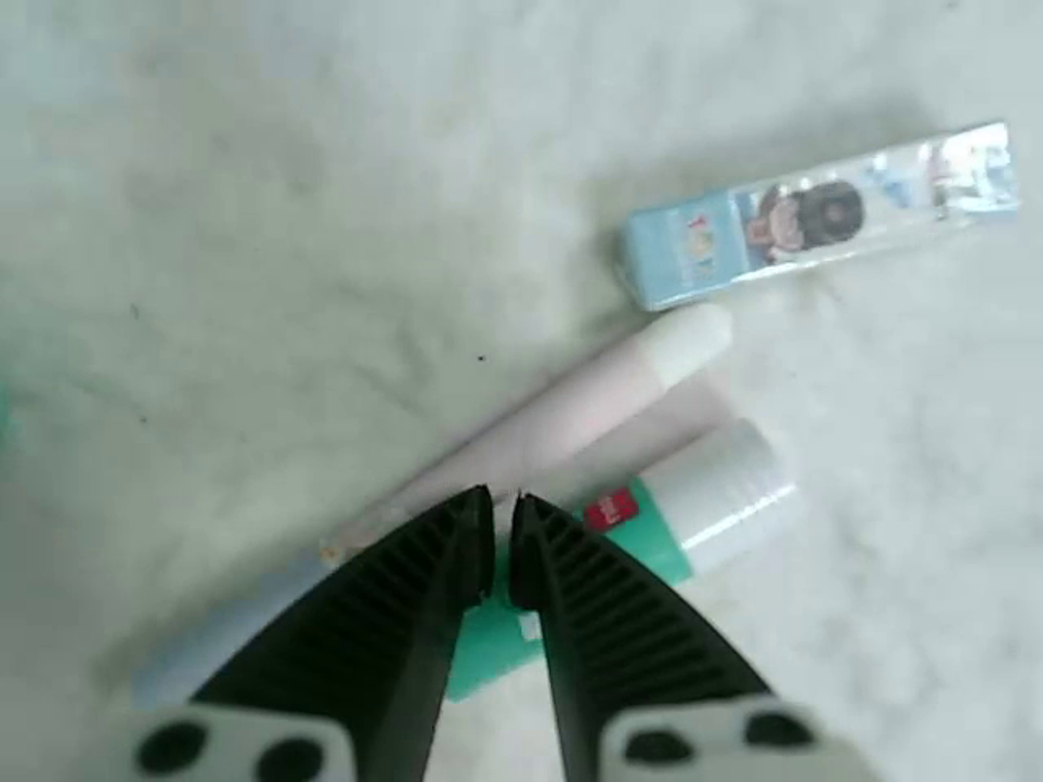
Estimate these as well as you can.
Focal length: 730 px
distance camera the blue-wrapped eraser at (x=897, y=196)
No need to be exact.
Looks like 0.13 metres.

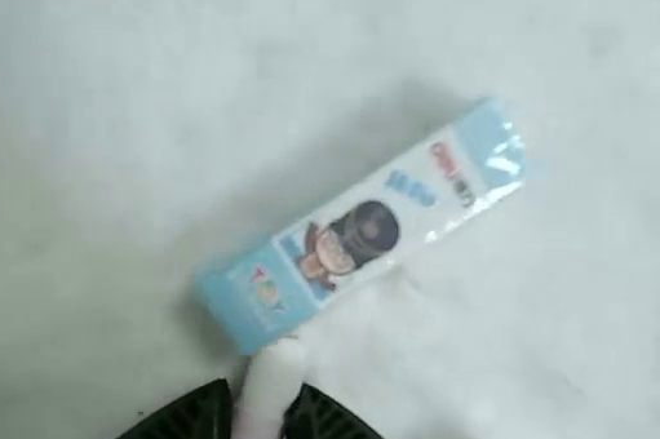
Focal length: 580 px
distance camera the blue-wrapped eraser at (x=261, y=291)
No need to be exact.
Looks like 0.13 metres.

